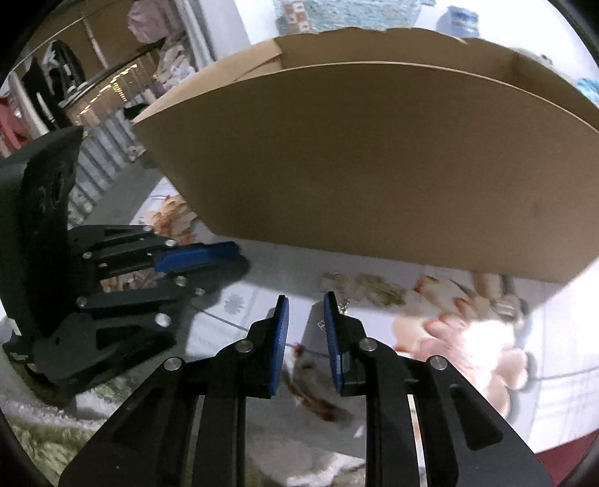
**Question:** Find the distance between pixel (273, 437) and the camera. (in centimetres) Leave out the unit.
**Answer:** 9.5

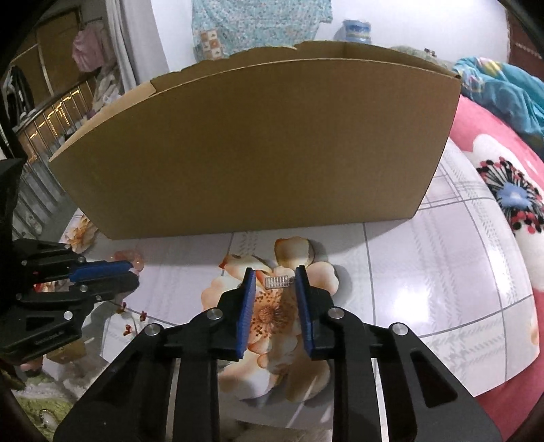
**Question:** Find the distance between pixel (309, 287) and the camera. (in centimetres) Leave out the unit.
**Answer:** 9.5

